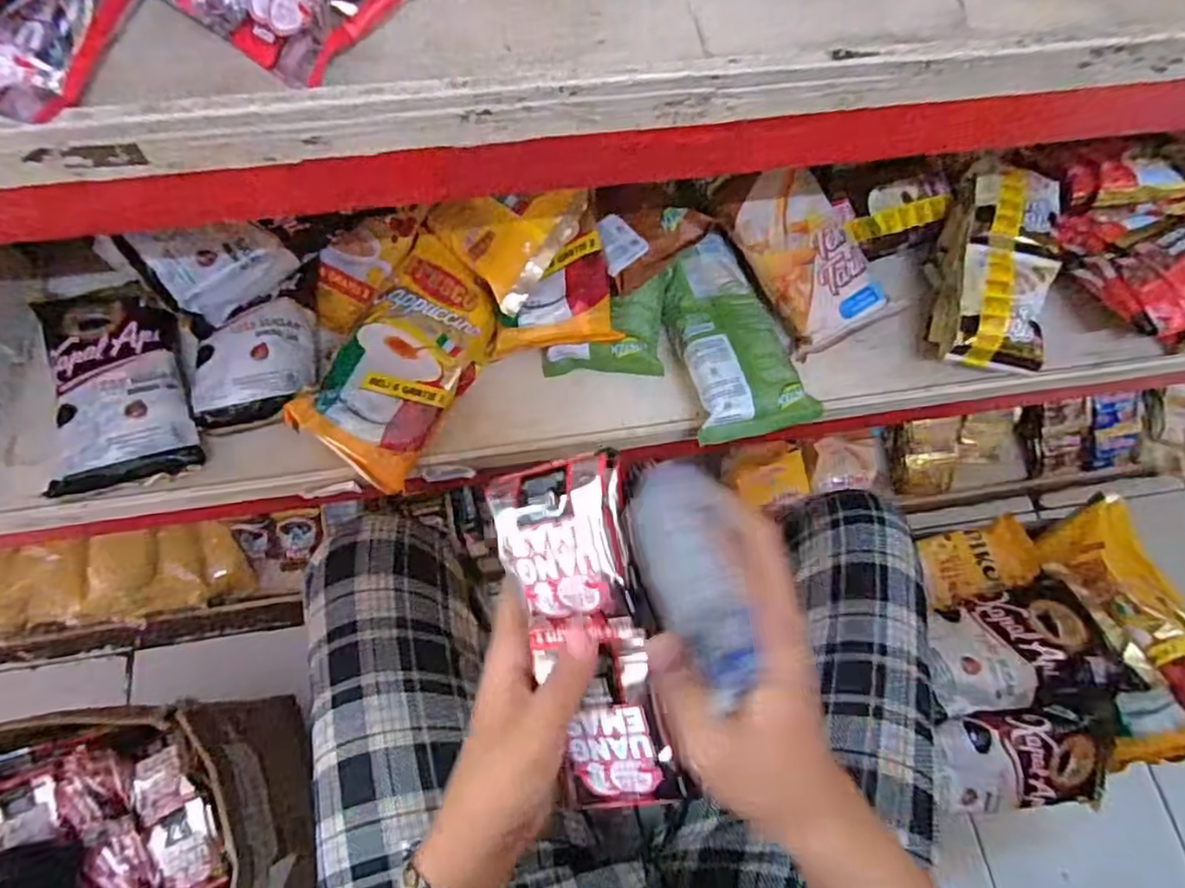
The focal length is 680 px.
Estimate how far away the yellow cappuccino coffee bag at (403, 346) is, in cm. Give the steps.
Edge pixels: (475, 276), (338, 456)
Actual size ~ 21.5 cm
Apparent size = sqrt((475 - 338)**2 + (456 - 276)**2) = 226 px
Distance = focal length * actual size / apparent size = 680 * 21.5 / 226 = 64.7 cm
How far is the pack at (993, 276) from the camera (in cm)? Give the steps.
Edge pixels: (1008, 163), (971, 366)
Actual size ~ 21.0 cm
Apparent size = sqrt((1008 - 971)**2 + (366 - 163)**2) = 206 px
Distance = focal length * actual size / apparent size = 680 * 21.0 / 206 = 69.3 cm
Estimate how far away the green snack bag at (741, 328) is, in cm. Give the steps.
Edge pixels: (708, 234), (765, 434)
Actual size ~ 20.8 cm
Apparent size = sqrt((765 - 708)**2 + (434 - 234)**2) = 208 px
Distance = focal length * actual size / apparent size = 680 * 20.8 / 208 = 68.0 cm
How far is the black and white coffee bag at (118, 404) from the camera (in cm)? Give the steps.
Edge pixels: (93, 291), (126, 483)
Actual size ~ 17.8 cm
Apparent size = sqrt((126 - 93)**2 + (483 - 291)**2) = 195 px
Distance = focal length * actual size / apparent size = 680 * 17.8 / 195 = 62.1 cm
